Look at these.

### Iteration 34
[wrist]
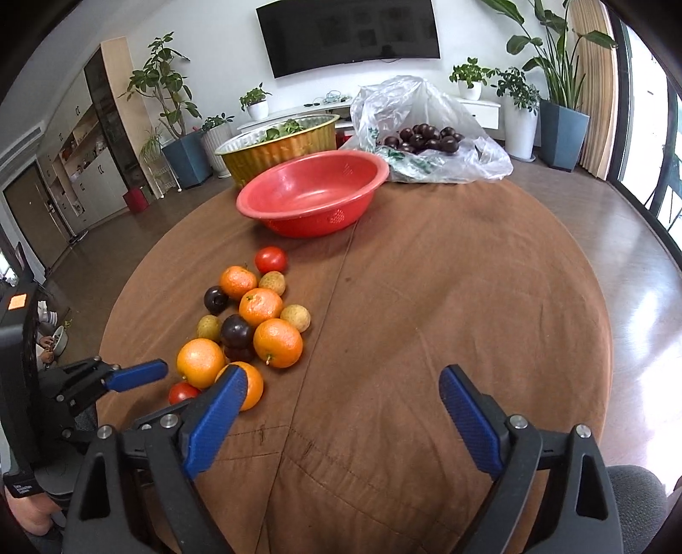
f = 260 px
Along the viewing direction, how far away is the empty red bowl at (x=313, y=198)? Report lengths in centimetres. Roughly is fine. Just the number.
37
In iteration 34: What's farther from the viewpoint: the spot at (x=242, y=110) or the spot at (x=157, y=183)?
spot at (x=157, y=183)
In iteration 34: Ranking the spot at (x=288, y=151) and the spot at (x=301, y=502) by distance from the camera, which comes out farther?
spot at (x=288, y=151)

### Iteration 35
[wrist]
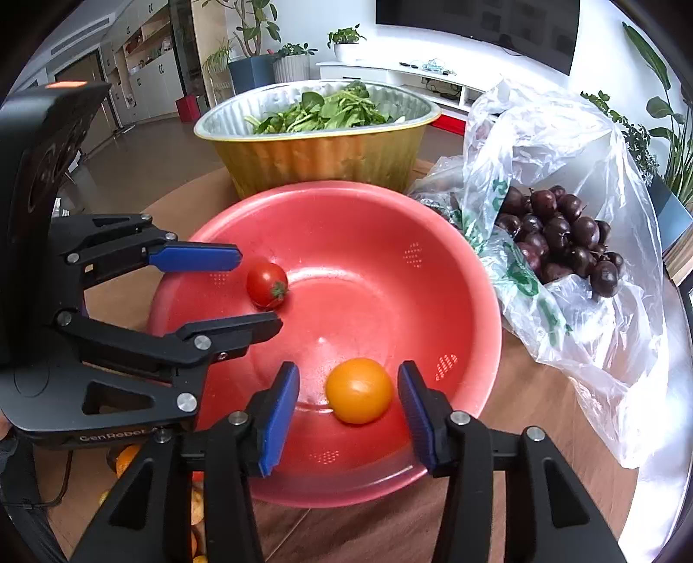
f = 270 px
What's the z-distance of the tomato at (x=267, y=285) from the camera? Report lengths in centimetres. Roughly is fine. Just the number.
16
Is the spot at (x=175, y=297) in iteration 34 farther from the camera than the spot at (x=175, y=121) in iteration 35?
nope
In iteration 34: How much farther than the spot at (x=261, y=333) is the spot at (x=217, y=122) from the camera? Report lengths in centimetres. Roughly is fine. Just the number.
150

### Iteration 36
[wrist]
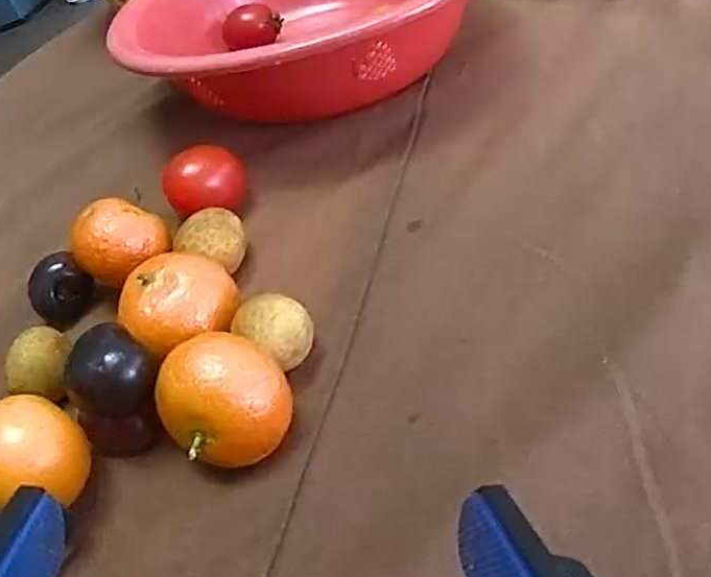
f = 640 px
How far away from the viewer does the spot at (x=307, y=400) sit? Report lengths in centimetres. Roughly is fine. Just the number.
19
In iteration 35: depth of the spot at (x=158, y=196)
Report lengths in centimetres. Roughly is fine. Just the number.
117
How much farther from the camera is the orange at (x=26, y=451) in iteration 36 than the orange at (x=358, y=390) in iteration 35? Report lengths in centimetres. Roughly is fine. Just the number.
3
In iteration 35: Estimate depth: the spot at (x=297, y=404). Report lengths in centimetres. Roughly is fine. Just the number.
15
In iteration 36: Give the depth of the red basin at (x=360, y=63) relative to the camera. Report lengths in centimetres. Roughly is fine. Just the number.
24
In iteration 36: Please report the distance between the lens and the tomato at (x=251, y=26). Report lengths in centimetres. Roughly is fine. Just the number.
32
